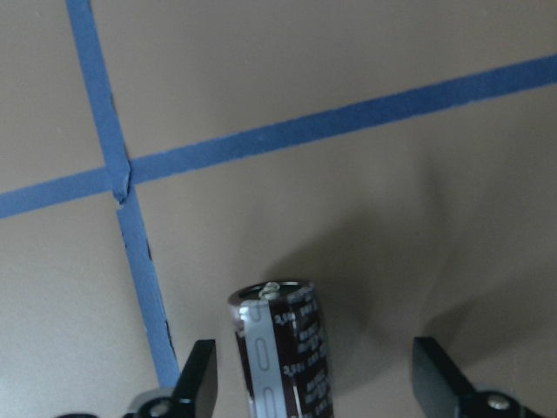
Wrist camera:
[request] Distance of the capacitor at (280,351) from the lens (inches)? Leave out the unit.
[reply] 4.9
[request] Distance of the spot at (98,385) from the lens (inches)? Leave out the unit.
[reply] 6.5
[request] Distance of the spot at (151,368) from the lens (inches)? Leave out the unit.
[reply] 6.4
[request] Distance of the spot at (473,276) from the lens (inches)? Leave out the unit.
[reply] 5.7
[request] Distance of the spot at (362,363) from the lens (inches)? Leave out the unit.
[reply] 6.0
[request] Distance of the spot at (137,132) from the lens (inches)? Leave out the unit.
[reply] 6.2
